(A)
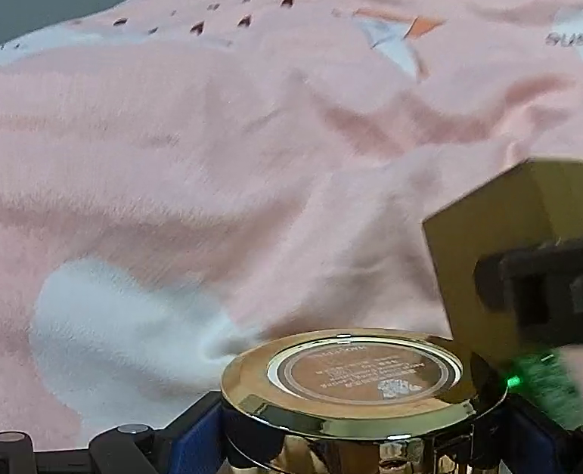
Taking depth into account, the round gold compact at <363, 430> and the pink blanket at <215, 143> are 166 millimeters apart.
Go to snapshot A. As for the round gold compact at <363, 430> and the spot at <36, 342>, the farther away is the spot at <36, 342>.
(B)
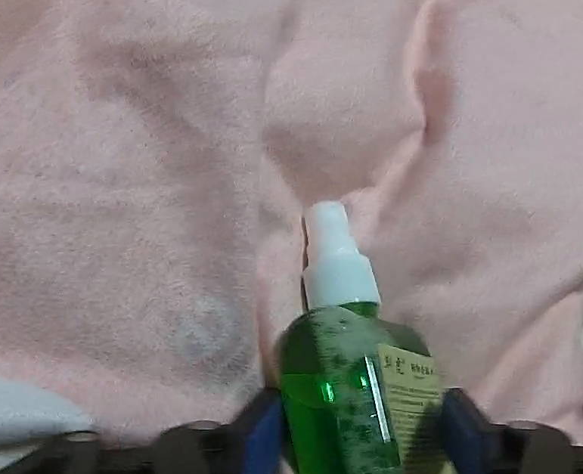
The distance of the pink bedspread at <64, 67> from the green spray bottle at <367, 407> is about 101 millimeters.
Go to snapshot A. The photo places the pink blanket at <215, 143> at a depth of 245 millimeters.
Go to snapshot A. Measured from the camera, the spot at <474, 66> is 418 millimeters away.
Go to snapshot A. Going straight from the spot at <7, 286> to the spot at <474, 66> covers 381 millimeters.
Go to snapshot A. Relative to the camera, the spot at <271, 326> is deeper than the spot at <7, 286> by 58 millimeters.
